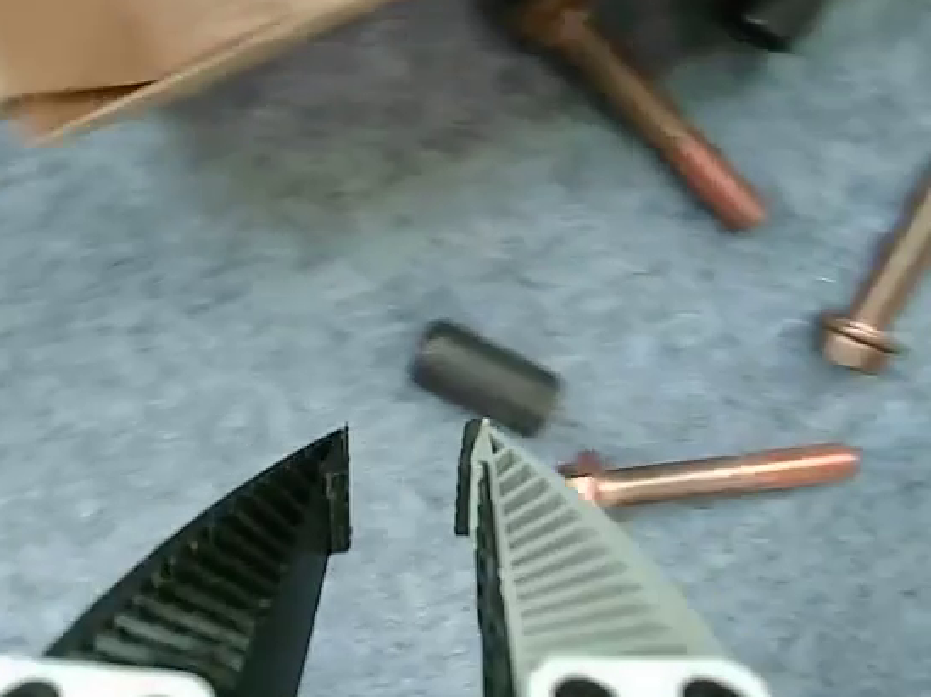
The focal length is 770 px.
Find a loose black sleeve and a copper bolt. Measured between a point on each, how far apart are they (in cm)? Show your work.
Loose black sleeve: pixel (487, 379), depth: about 17.4 cm
Copper bolt: pixel (718, 477), depth: about 18.8 cm
Offset across the image: about 6.3 cm
Depth offset = 18.8 - 17.4 = 1.4 cm
Distance = sqrt(offset across the image^2 + depth offset^2) = sqrt(6.3^2 + 1.4^2) = 6.5 cm
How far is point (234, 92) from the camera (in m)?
0.164
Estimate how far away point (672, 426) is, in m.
0.188
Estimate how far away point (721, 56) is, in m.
0.157
